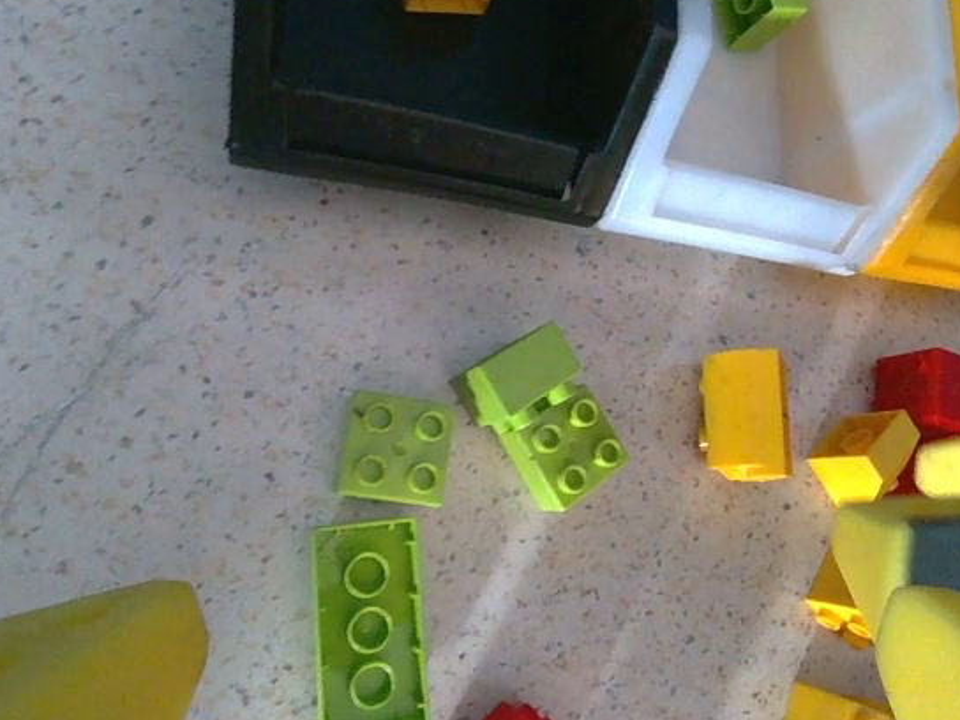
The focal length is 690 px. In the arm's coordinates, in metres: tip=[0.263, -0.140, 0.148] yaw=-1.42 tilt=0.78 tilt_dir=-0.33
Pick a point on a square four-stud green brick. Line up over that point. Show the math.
Square four-stud green brick: pixel (397, 449)
Where the gripper would land: (363, 556)
Error right in the image ≈ 0.007 m
Error up in the image ≈ 0.032 m
Image right, in the arm's axes = (cos(yaw), sin(yaw)) = (cos(-1.42), sin(-1.42)) = (0.150, -0.989)
Image up, in the arm's axes = (-sin(yaw), cos(yaw)) = (0.989, 0.150)
Move = error right × image right + error up × image up = 0.007 × (0.150, -0.989) + 0.032 × (0.989, 0.150) = (0.033, -0.002) m
Goal = tip + move = (0.263, -0.140) + (0.033, -0.002) = (0.296, -0.142) m
Length of the move = √(0.033² + (-0.002)²) = 0.033 m
Already lined up (within 0.02 m)? 0.033 ≥ 0.02, so no
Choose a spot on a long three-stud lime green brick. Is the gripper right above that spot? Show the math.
Long three-stud lime green brick: pixel (367, 634)
Where the gripper would land: (363, 556)
Error right in the image ≈ 0.003 m
Error up in the image ≈ -0.023 m
Image right, in the arm's axes = (cos(yaw), sin(yaw)) = (cos(-1.42), sin(-1.42)) = (0.150, -0.989)
Image up, in the arm's axes = (-sin(yaw), cos(yaw)) = (0.989, 0.150)
Move = error right × image right + error up × image up = 0.003 × (0.150, -0.989) + (-0.023) × (0.989, 0.150) = (-0.022, -0.006) m
Goal = tip + move = (0.263, -0.140) + (-0.022, -0.006) = (0.241, -0.146) m
Length of the move = √((-0.022)² + (-0.006)²) = 0.023 m
Lined up (within 0.02 m)? 0.023 ≥ 0.02, so no
